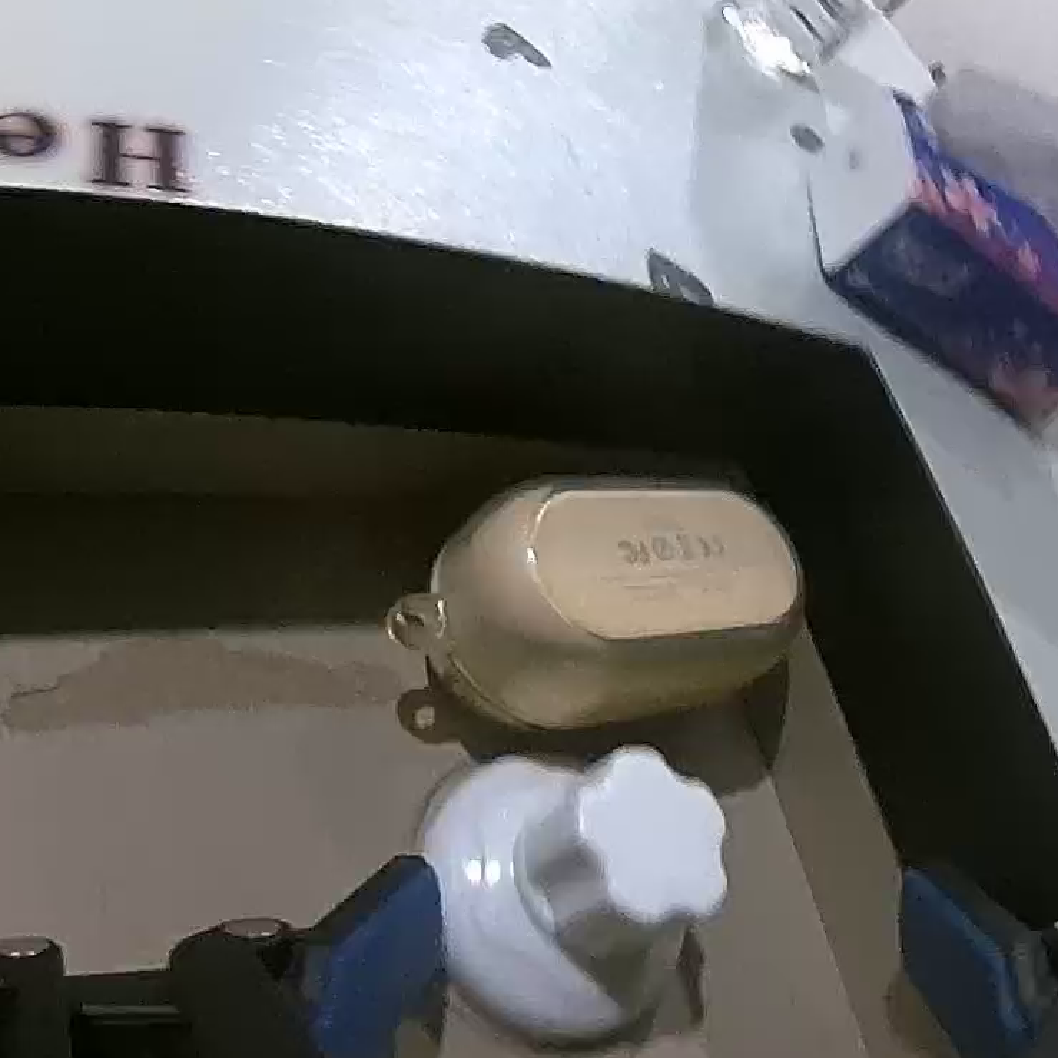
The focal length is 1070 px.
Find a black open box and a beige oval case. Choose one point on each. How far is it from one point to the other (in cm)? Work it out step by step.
Black open box: pixel (978, 617), depth ≈ 19.2 cm
Beige oval case: pixel (627, 603), depth ≈ 17.6 cm
Difference across the image ≈ 6.4 cm
Depth difference = 19.2 - 17.6 = 1.6 cm
Straight-line distance = √(difference across the image² + depth difference²) = √(6.4² + 1.6²) = 6.6 cm
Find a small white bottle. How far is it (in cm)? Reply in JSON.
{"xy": [570, 904], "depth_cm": 14.3}
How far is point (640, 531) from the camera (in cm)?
18.5
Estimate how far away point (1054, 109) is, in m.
0.338
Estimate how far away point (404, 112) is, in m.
0.272
